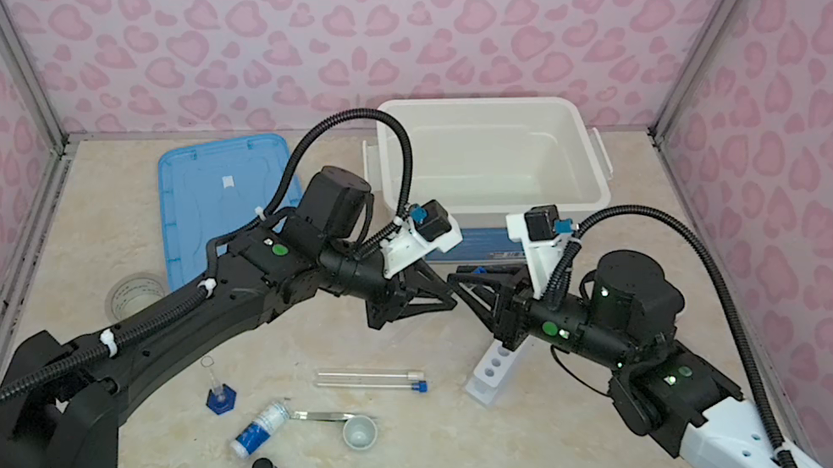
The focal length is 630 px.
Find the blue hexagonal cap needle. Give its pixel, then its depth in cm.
(219, 399), 89.2 cm
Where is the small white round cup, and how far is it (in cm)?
(360, 432), 85.6 cm
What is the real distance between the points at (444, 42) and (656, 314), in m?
0.675
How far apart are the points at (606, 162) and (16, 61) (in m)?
0.985
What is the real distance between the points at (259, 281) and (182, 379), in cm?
42.5
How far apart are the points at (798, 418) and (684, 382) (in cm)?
54.0
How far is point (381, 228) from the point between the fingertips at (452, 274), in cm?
13.6
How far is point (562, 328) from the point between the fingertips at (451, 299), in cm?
13.6
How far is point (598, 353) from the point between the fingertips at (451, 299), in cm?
17.1
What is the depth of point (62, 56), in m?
1.122
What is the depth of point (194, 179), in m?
1.157
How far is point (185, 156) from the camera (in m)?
1.187
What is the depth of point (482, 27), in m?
1.094
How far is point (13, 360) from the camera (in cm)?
46.2
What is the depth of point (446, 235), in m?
0.664
